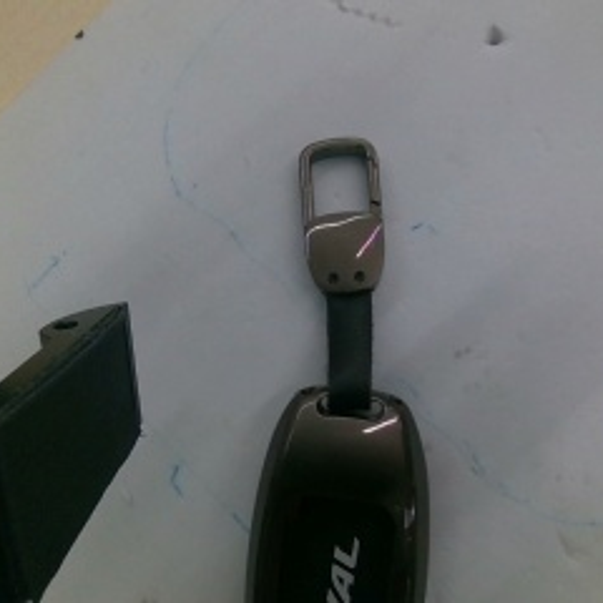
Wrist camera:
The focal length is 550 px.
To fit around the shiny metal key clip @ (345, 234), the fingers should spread 0.020 meters.
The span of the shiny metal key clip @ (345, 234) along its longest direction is 0.042 meters.
